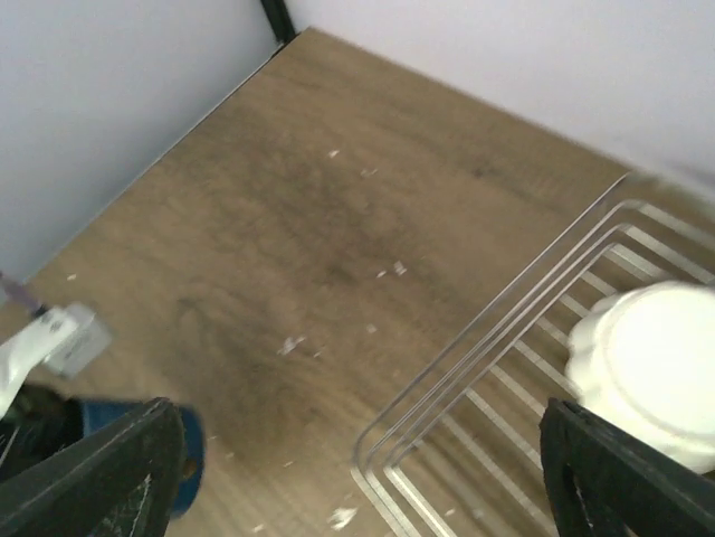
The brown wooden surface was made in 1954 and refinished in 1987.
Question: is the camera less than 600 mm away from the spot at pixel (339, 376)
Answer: yep

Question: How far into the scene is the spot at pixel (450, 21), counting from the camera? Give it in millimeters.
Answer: 474

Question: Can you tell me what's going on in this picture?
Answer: A brown wood-grain surface with scattered pale marks sits against plain light walls. On the right is a metal wire rack with a white, wavy-edged object on it, and two dark gripper fingers reach in from the bottom. A dark blue object and a small white and grey piece with a purple cable are at the left.

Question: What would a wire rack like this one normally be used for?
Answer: Holding or drying dishes

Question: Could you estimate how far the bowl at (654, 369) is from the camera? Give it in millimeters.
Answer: 302

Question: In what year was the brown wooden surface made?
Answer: The brown wooden surface was made in 1954.

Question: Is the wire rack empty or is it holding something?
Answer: The wire rack is holding something.

